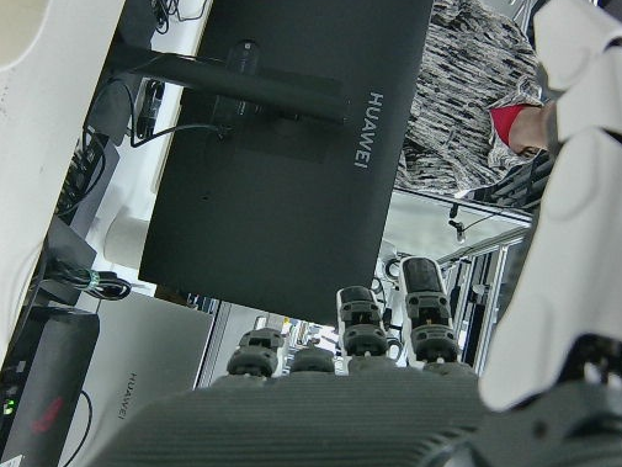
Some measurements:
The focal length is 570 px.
measured depth of the surface at x=399, y=447:
9 cm
nearest pick (the surface at x=230, y=212, the surface at x=216, y=430):
the surface at x=216, y=430
front-most of the surface at x=110, y=184, the surface at x=456, y=430:
the surface at x=456, y=430
distance camera to the surface at x=371, y=312:
23 cm
the surface at x=445, y=355 depth:
20 cm
